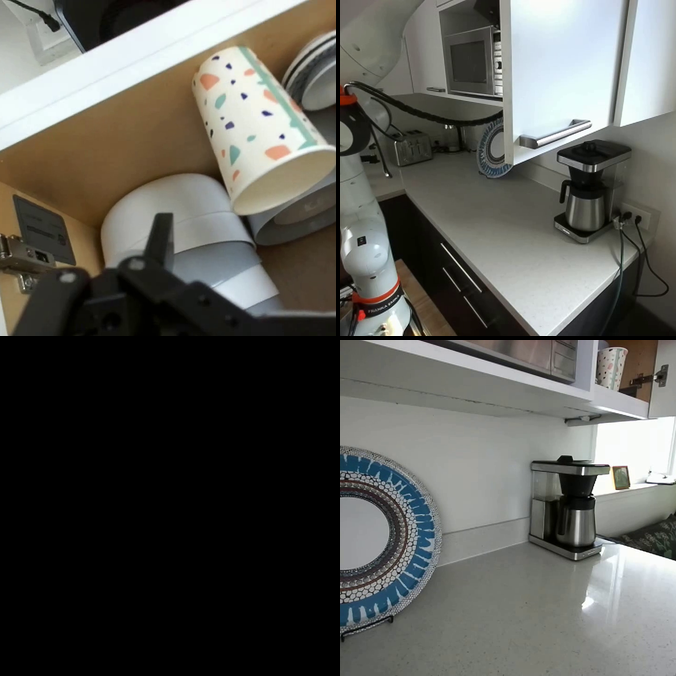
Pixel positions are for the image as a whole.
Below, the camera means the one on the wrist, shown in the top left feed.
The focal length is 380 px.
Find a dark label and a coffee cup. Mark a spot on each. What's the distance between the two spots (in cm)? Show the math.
Dark label: at (44, 228), depth: about 35.8 cm
Coffee cup: at (261, 127), depth: about 25.5 cm
Gap in the image plane: about 20.4 cm
Depth gap = 35.8 - 25.5 = 10.3 cm
Distance = sqrt(gap in the image plane^2 + depth gap^2) = sqrt(20.4^2 + 10.3^2) = 22.9 cm
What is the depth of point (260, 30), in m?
0.293
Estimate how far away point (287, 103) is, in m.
0.268
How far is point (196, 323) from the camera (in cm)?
8.4
